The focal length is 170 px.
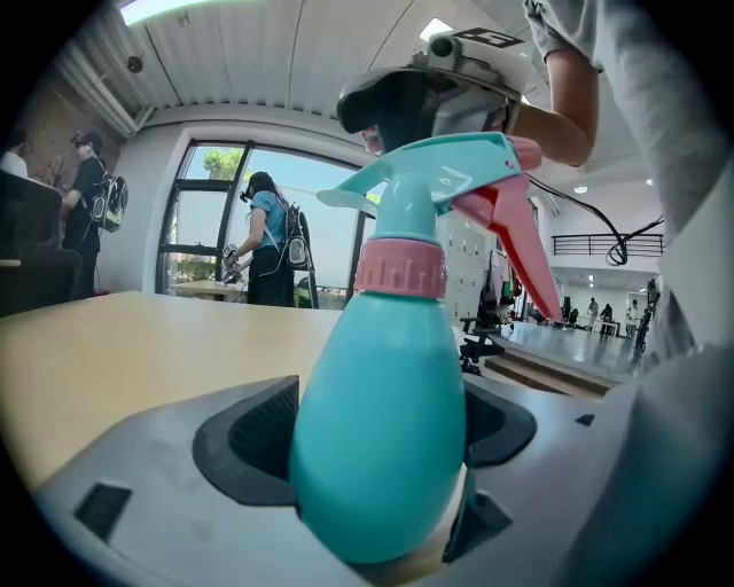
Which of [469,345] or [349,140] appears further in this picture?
[349,140]

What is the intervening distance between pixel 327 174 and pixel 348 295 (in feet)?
5.802

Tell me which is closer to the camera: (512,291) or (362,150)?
(362,150)

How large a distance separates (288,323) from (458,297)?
7.483ft

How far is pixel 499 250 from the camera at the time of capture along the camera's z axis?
3.310m

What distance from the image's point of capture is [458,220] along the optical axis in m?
2.099

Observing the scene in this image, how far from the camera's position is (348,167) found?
2.229 meters

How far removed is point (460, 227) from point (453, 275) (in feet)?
2.225

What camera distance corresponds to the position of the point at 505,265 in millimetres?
2736

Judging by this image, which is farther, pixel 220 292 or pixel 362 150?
pixel 362 150

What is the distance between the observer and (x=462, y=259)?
219.4 cm

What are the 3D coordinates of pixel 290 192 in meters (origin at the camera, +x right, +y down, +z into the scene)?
(-1.063, -1.345, 2.002)

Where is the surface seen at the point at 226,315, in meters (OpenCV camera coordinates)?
(-0.424, 0.068, 0.422)

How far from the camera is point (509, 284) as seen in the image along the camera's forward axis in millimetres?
2734

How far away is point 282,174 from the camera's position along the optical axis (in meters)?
1.922

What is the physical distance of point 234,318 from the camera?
1.393 feet

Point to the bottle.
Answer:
[379,424]

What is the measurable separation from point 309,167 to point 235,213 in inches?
45.82
